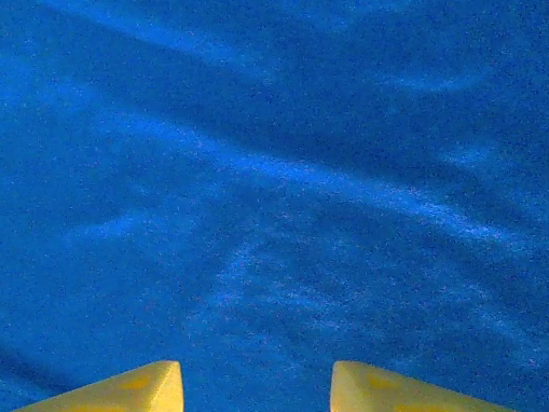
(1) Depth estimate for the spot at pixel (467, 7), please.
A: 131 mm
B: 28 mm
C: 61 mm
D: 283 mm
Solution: A
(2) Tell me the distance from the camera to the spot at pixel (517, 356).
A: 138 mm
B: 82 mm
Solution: A
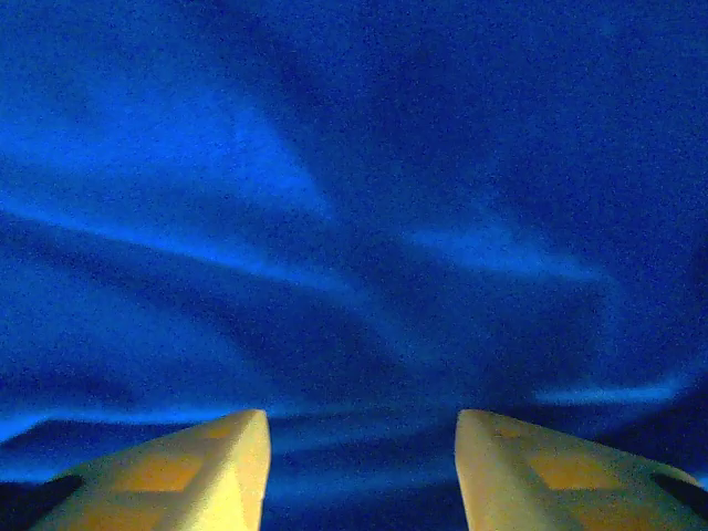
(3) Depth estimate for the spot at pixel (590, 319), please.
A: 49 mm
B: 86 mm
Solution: B
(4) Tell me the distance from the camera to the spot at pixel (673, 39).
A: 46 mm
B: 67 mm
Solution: B
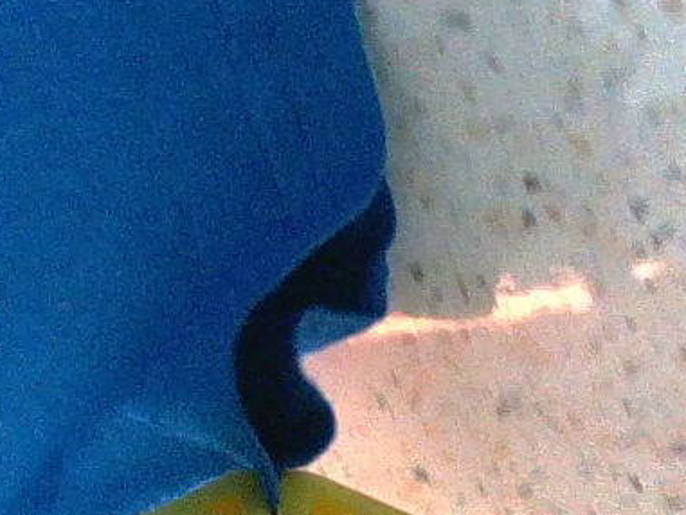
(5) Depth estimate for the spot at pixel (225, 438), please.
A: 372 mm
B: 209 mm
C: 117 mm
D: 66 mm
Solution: C
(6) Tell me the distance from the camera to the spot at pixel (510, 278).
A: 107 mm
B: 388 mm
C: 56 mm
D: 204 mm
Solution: A
